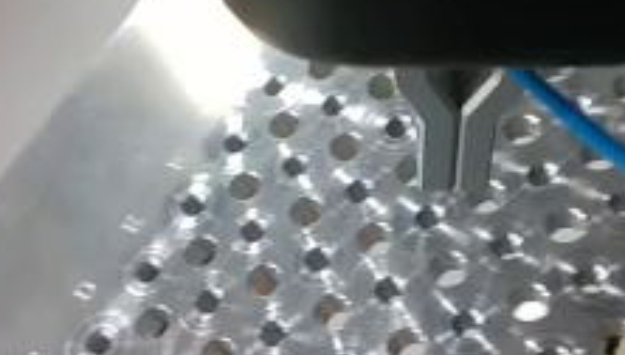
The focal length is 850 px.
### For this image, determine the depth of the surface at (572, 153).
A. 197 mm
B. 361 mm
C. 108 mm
A.

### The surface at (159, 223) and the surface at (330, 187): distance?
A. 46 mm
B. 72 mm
A.

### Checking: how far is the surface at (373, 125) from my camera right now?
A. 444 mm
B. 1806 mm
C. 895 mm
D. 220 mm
D.

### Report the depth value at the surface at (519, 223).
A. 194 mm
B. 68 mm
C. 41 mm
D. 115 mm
A.

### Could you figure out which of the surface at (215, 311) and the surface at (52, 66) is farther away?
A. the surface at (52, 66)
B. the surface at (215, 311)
A.

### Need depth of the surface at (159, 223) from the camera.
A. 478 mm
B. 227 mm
B.

